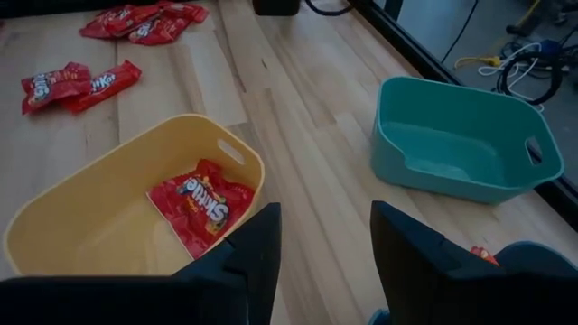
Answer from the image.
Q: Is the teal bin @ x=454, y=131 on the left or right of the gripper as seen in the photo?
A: right
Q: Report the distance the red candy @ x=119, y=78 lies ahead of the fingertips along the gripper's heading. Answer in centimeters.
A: 26.1 centimeters
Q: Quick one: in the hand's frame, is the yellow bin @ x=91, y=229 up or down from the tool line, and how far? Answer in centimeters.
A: down by 7.6 centimeters
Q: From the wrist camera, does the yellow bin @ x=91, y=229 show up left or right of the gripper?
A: left
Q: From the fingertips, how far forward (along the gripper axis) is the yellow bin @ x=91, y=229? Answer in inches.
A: 4.2 inches
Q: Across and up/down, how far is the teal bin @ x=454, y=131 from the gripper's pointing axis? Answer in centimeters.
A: right by 17.0 centimeters / down by 2.4 centimeters
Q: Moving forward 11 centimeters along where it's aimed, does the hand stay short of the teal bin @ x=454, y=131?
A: yes
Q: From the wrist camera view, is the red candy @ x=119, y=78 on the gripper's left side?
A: yes
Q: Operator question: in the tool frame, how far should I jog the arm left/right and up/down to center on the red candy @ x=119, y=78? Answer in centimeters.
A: left by 21.3 centimeters / up by 3.0 centimeters
